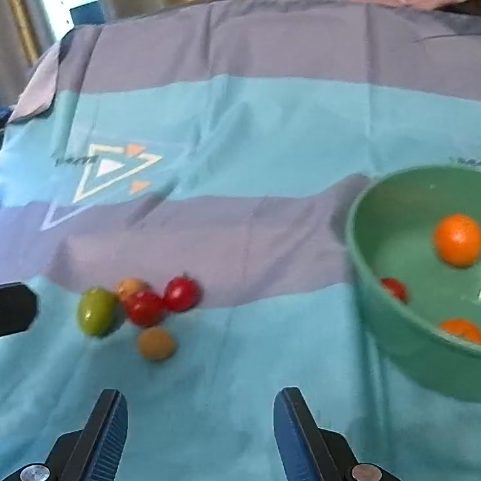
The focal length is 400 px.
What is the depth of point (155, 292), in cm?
32.8
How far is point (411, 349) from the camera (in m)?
0.212
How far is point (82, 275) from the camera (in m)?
0.375
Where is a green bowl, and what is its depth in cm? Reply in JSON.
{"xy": [466, 369], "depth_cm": 18.5}
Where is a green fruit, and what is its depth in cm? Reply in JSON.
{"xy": [96, 310], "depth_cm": 32.2}
